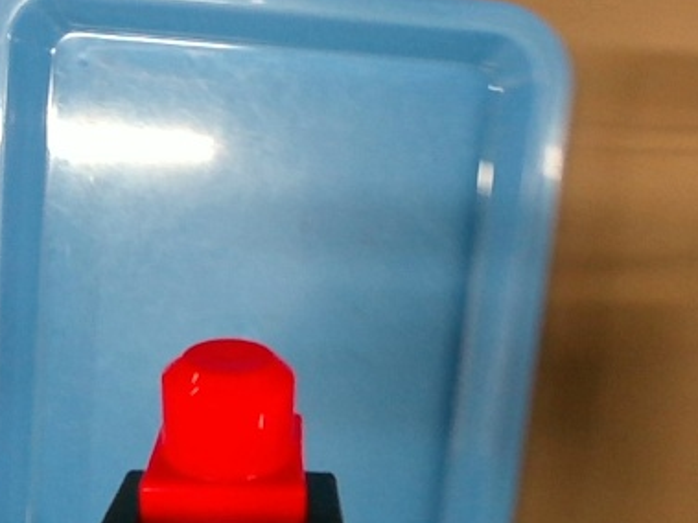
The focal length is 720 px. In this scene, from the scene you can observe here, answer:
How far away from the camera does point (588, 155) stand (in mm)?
364

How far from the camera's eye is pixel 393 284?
0.361 metres

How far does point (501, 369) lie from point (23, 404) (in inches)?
9.26

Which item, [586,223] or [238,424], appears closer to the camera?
[238,424]

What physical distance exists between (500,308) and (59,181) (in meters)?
0.221

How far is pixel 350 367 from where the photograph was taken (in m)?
0.365

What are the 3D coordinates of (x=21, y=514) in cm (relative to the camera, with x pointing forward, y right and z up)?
(34.9, -16.9, -13.1)

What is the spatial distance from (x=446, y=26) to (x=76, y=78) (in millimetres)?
174

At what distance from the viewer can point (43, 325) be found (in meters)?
0.345

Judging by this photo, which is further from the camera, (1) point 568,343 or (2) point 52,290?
(1) point 568,343

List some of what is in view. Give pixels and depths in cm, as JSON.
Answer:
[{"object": "red block", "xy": [221, 511], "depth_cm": 13.1}]

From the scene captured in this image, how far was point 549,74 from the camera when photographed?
0.326 meters

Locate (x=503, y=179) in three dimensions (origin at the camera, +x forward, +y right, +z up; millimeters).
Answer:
(348, 72, 39)

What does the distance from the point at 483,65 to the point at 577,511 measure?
23.5 centimetres

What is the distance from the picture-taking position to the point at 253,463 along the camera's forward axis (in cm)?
13.5

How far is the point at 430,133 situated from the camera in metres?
0.354

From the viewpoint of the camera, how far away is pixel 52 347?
347 millimetres
